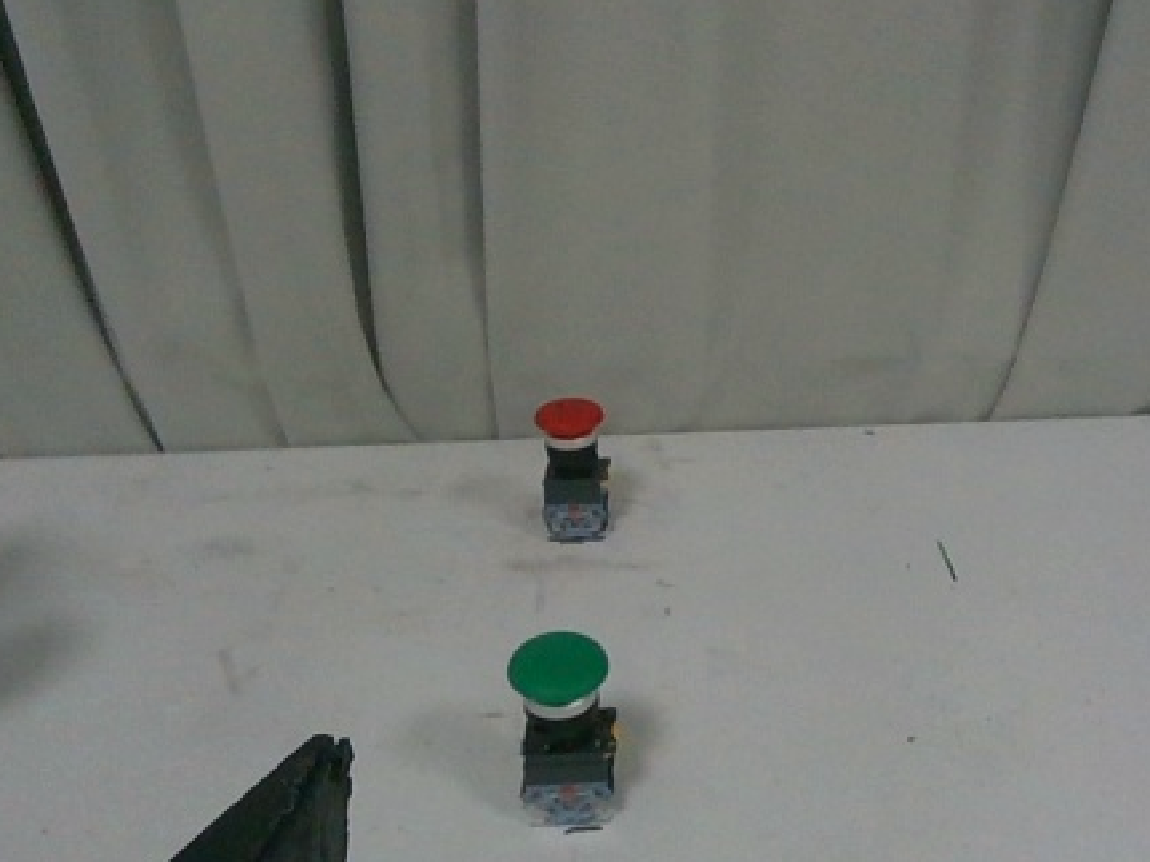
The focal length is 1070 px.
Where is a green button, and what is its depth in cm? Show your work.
Pixel: (556, 668)
Endpoints: (508, 669), (607, 669)
Span in the image = 607 - 508 = 99 px
Actual span ≈ 3.7 cm
Depth = focal length * actual span / span in the image = 1070 * 3.7 / 99 = 40.0 cm
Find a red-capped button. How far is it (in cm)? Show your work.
Pixel: (566, 420)
Endpoints: (534, 418), (601, 418)
Span in the image = 601 - 534 = 67 px
Actual span ≈ 3.7 cm
Depth = focal length * actual span / span in the image = 1070 * 3.7 / 67 = 59.1 cm
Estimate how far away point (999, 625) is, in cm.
53.7
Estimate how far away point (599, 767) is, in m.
0.412
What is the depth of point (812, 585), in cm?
57.0
